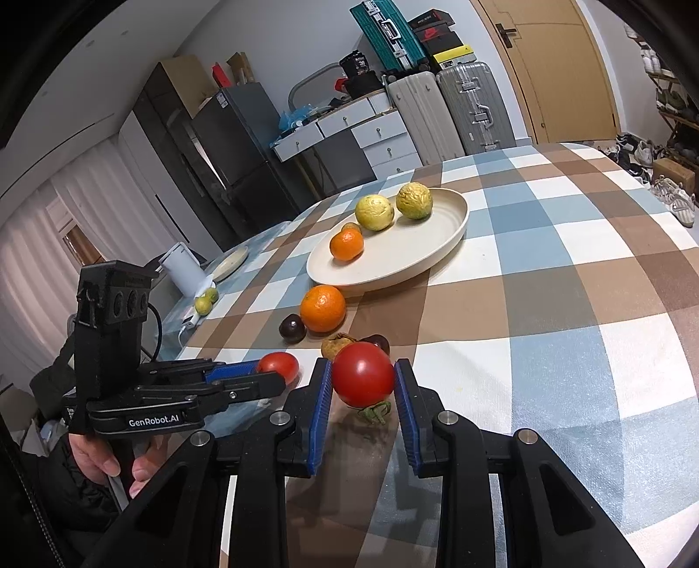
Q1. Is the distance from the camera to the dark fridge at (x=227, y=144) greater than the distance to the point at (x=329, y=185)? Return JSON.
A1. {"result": false}

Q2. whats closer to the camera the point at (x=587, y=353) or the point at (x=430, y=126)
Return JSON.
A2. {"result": "point at (x=587, y=353)"}

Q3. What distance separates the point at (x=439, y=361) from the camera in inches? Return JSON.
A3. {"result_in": 6.6}

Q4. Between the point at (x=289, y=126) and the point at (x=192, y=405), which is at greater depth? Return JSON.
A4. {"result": "point at (x=289, y=126)"}

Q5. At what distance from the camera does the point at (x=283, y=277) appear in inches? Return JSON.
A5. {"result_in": 15.4}

